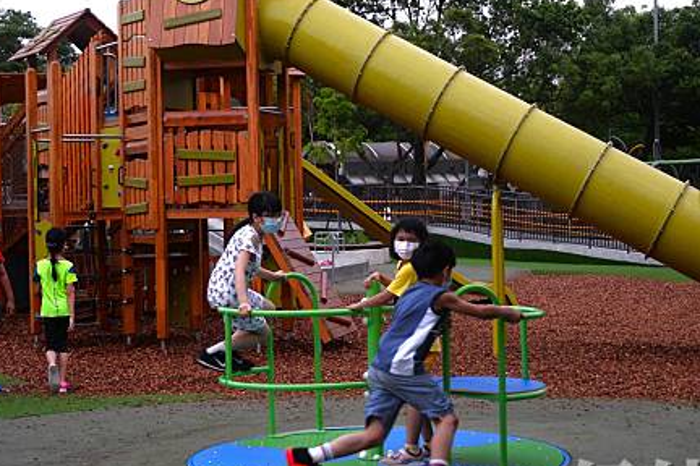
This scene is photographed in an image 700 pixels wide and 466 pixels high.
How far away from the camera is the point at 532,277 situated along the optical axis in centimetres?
2681

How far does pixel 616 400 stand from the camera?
11.1 meters

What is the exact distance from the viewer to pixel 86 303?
52.8 feet

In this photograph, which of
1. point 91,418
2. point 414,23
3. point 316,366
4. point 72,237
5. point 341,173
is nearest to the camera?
point 316,366

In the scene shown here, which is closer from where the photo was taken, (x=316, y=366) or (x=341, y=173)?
(x=316, y=366)

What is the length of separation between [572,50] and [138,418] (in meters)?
41.8

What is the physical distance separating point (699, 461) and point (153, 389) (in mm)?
5905

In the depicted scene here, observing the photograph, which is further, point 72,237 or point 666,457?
point 72,237

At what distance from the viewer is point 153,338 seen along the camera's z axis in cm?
1626

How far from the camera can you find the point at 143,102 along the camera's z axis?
51.0 feet

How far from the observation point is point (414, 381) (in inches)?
278

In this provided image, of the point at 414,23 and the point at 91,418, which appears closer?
the point at 91,418

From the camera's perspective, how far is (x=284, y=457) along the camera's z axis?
843 cm

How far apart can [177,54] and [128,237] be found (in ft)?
8.05

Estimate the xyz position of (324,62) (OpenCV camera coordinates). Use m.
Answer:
(-0.31, -2.10, 14.91)

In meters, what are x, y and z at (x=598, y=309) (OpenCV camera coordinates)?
(4.07, 1.26, 20.20)

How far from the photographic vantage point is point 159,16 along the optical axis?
15155 millimetres

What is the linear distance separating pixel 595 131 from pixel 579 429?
44947mm

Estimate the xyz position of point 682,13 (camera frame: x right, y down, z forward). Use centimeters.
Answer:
(1443, -953, 5336)

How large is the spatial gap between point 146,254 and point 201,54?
2727 mm

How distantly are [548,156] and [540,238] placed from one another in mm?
19264

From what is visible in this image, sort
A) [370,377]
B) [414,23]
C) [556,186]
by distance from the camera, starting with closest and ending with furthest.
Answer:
1. [370,377]
2. [556,186]
3. [414,23]

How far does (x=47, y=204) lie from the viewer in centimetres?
1730
